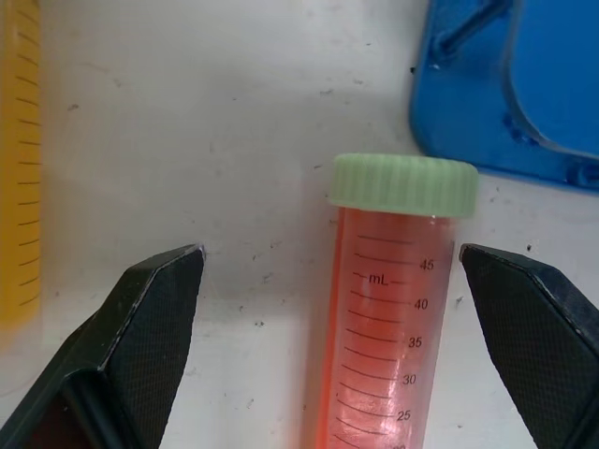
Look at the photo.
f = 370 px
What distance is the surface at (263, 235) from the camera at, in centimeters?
11 cm.

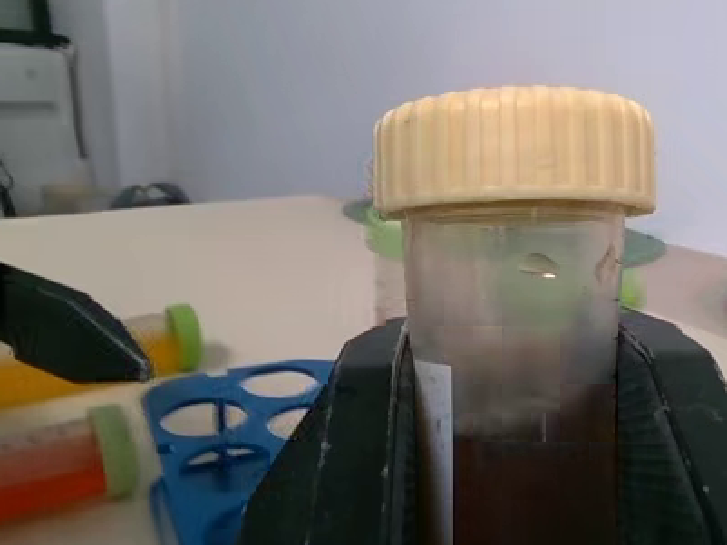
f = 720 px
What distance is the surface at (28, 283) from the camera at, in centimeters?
22 cm.

